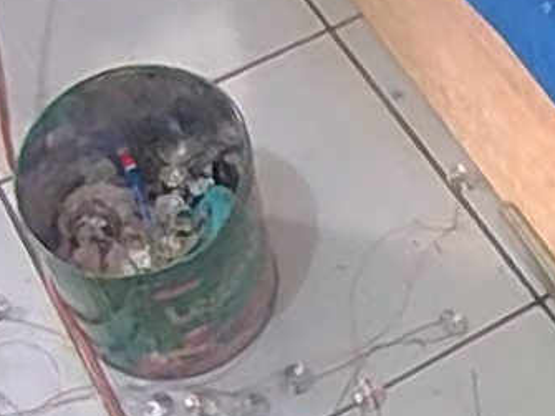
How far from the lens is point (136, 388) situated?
0.70 meters

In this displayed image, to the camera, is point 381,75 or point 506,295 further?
point 381,75

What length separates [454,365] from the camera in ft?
2.33

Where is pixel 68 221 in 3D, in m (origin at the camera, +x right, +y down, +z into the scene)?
(-0.138, 0.009, 0.699)

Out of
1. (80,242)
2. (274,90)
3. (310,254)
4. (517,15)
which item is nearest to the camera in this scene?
(517,15)

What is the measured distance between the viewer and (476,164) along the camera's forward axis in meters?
0.79

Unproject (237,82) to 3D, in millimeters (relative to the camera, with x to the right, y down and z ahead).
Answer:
(-31, -101, 846)

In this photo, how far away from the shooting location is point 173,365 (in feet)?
2.31

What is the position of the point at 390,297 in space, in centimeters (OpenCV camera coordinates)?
(8.1, 6.4, 73.8)

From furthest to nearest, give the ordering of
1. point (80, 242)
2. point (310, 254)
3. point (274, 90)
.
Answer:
point (274, 90)
point (310, 254)
point (80, 242)

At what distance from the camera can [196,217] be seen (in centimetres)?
73.1

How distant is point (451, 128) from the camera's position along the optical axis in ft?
2.63

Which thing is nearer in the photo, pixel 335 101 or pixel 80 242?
pixel 80 242

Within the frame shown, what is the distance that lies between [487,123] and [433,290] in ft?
0.41

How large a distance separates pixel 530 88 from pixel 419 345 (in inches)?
7.52

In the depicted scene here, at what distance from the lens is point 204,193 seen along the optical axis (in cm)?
74.1

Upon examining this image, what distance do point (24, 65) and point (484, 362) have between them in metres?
0.49

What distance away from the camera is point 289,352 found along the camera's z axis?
0.71 metres

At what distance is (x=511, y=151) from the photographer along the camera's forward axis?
2.329 feet

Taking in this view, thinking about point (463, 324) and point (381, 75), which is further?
point (381, 75)

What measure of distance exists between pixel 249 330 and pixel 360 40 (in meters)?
0.28

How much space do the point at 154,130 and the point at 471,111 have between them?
0.23 meters

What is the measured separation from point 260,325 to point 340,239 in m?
0.09
